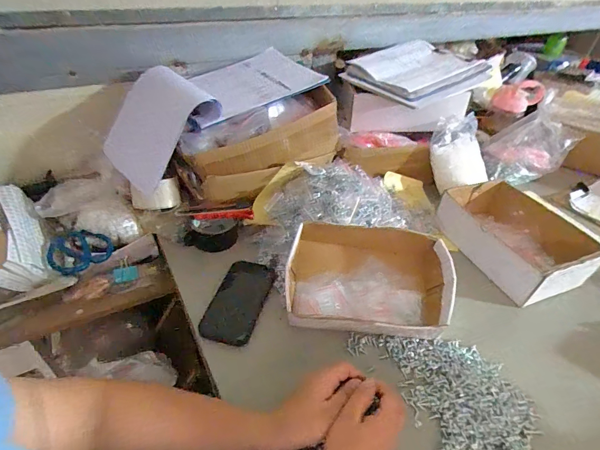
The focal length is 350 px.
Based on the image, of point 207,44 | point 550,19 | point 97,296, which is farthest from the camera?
point 550,19

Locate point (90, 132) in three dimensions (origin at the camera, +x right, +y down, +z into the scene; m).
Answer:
(-0.472, -0.207, 0.785)

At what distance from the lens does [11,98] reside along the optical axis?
695 mm

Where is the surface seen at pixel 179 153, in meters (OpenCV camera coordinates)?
(-0.226, -0.133, 0.653)

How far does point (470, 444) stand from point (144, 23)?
0.929m

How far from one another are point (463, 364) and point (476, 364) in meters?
0.023

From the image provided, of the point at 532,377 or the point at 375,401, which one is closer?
the point at 375,401

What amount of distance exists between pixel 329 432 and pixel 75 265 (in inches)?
21.61

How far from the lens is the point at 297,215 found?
69.9cm

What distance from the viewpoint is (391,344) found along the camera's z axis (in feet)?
1.779

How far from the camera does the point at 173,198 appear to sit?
2.346 feet

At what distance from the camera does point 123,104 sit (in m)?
0.780

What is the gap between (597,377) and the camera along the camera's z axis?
20.50 inches

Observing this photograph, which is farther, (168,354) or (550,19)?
(550,19)

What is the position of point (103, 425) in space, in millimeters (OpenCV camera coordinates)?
(-200, 204, 355)

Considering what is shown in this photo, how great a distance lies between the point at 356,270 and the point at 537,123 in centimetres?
68.2

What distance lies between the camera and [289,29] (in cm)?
93.3

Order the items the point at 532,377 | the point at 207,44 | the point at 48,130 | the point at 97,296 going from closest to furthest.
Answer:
the point at 532,377 → the point at 97,296 → the point at 48,130 → the point at 207,44

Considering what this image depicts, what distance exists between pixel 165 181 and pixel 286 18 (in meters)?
0.551

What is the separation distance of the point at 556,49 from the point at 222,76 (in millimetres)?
2360

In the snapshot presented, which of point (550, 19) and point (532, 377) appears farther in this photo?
point (550, 19)

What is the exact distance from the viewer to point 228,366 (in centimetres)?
52.7

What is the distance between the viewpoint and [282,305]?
591 millimetres
